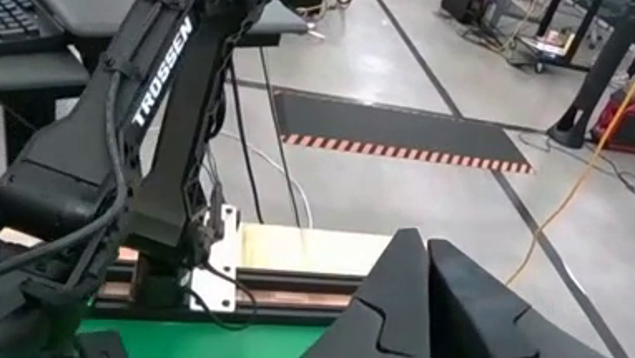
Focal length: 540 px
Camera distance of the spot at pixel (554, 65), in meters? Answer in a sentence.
In camera coordinates, the spot at pixel (554, 65) has a depth of 4.446 m.
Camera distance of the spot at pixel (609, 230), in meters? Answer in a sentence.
In camera coordinates, the spot at pixel (609, 230) has a depth of 2.691 m.
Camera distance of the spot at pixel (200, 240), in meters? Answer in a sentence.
In camera coordinates, the spot at pixel (200, 240) has a depth of 0.607 m.
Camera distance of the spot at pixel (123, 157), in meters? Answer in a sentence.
In camera coordinates, the spot at pixel (123, 157) has a depth of 0.374 m.
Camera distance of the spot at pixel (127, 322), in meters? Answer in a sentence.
In camera coordinates, the spot at pixel (127, 322) has a depth of 0.622 m.
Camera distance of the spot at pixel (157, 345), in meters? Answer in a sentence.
In camera coordinates, the spot at pixel (157, 345) has a depth of 0.608 m.
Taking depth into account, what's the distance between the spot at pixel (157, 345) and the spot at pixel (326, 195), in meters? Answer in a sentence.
Between the spot at pixel (157, 345) and the spot at pixel (326, 195), the distance is 1.738 m.
